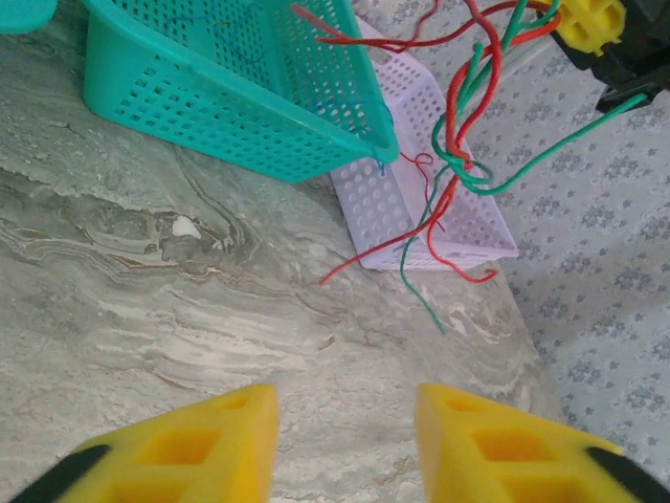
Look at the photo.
[INFO] pixel of the purple basket: <403, 204>
